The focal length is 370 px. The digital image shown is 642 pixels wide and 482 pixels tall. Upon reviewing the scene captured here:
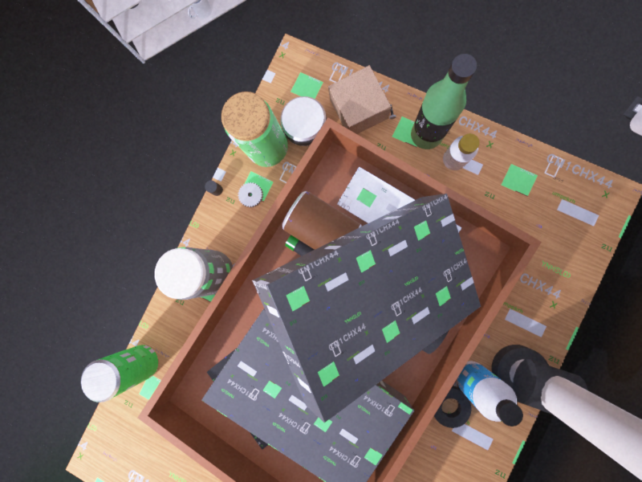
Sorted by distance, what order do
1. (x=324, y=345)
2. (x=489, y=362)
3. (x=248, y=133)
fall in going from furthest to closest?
1. (x=489, y=362)
2. (x=248, y=133)
3. (x=324, y=345)

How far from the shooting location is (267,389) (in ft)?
1.88

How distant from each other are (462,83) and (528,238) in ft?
0.89

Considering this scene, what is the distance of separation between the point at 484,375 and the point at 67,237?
74.14 inches

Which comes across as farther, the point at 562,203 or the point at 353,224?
the point at 562,203

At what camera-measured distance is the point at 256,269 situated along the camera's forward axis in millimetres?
689

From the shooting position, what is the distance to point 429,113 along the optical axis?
547 mm

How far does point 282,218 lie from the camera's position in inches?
26.78

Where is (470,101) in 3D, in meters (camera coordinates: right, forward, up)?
(0.659, 1.612, 0.613)

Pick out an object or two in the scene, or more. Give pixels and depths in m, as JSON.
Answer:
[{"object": "box", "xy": [290, 426], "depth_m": 0.574}, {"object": "bottle", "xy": [443, 104], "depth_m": 0.518}, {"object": "can", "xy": [316, 221], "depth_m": 0.557}]

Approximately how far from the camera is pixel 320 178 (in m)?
0.69

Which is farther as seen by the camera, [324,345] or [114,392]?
[114,392]

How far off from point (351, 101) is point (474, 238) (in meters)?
0.33

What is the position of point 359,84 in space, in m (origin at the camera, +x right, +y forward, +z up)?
(0.067, 0.645, 0.275)

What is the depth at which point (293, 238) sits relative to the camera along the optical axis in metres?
0.63

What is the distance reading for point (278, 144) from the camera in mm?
635

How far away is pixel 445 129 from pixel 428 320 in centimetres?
30.2

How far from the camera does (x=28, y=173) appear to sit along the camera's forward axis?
178.2 cm
